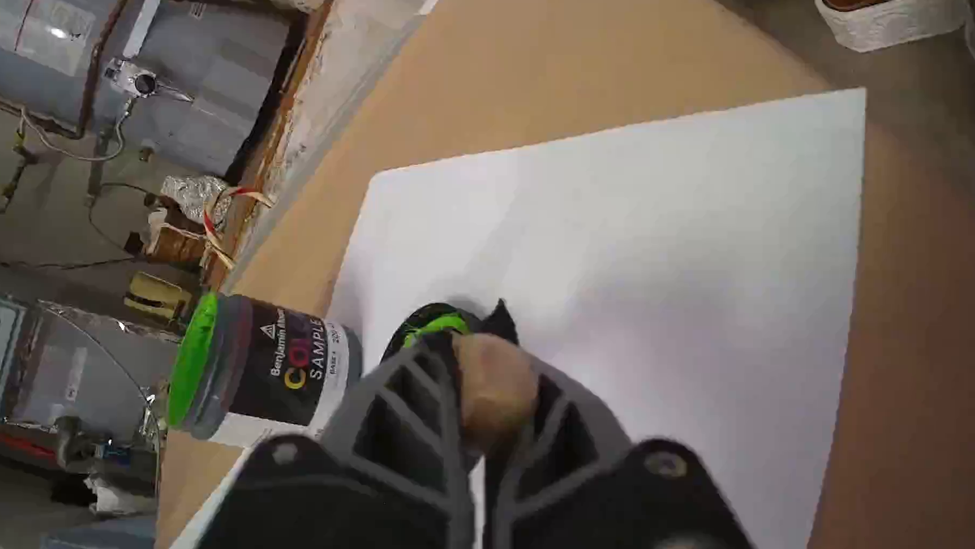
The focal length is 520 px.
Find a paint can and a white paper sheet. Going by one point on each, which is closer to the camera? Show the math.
Paint can: pixel (260, 368), depth ≈ 23.1 cm
White paper sheet: pixel (671, 261), depth ≈ 14.9 cm
Compare the depths: 14.9 < 23.1
Answer: white paper sheet
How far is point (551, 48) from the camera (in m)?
0.24
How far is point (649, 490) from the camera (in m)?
0.07
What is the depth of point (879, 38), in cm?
80.6
